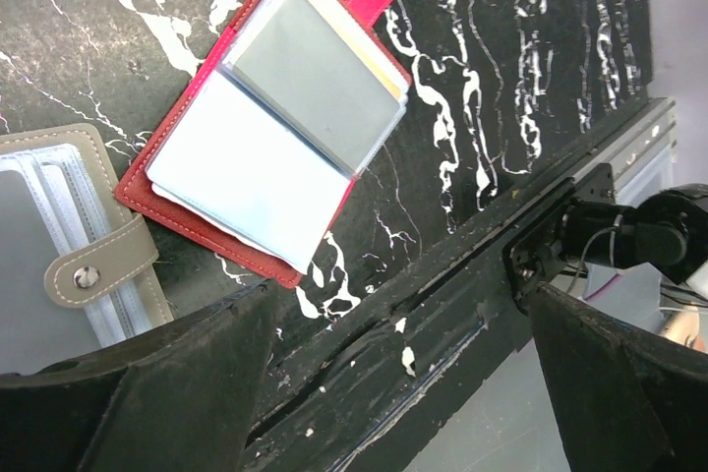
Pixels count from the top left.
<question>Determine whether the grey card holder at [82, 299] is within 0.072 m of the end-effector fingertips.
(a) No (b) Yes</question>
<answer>(a) No</answer>
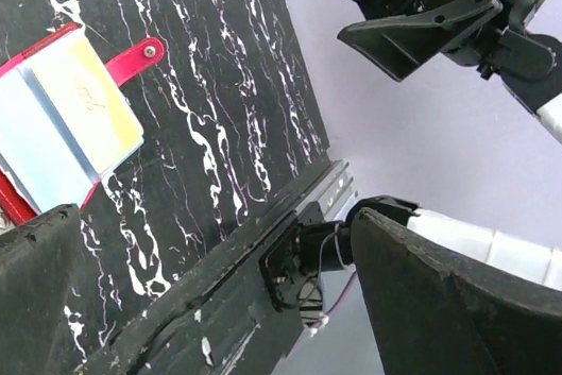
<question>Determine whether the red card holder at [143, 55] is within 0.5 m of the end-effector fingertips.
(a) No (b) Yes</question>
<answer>(b) Yes</answer>
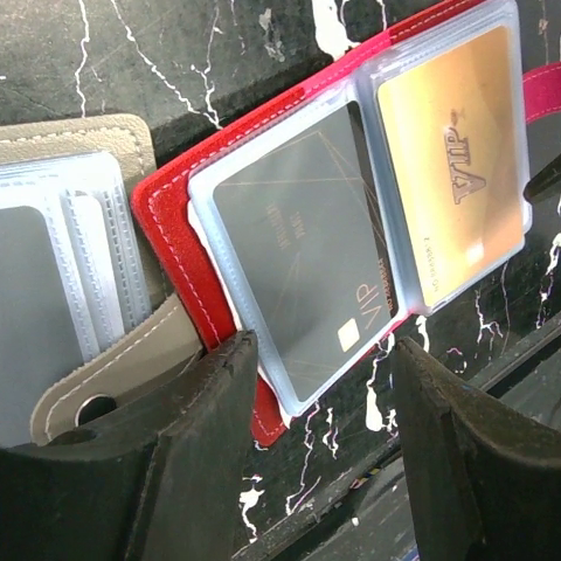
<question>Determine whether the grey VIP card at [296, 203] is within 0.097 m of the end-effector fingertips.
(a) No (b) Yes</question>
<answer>(b) Yes</answer>
